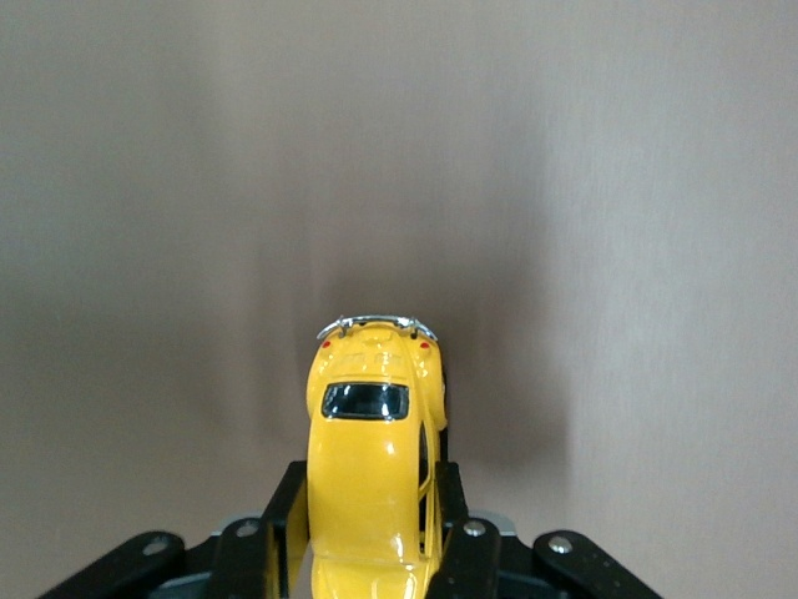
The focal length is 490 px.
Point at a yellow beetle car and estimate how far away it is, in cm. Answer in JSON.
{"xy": [375, 381], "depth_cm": 13.8}
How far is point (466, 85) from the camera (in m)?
0.157
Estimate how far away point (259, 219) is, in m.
0.175
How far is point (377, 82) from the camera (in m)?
0.163
